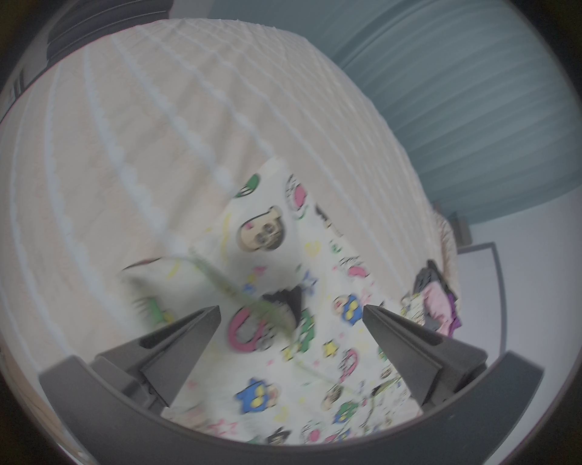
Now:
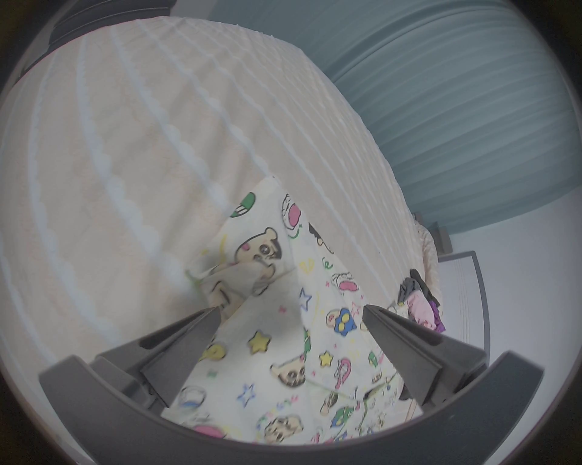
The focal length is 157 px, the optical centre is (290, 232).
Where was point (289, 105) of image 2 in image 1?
[295, 91]
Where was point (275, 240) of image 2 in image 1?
[279, 218]
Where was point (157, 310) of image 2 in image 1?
[162, 284]
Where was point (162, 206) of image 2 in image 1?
[170, 188]
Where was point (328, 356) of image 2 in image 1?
[333, 346]
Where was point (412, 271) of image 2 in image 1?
[429, 261]
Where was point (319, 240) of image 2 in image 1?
[327, 221]
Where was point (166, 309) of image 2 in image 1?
[171, 283]
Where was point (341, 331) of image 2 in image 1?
[349, 319]
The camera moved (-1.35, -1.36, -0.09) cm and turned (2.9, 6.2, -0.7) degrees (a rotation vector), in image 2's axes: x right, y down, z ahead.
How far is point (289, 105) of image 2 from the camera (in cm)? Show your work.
In image 1: (295, 91)
Lens distortion: too large to triangulate
Depth ≈ 27.6 cm
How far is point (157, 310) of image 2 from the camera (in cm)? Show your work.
In image 1: (162, 284)
Lens distortion: too large to triangulate
Depth ≈ 8.9 cm
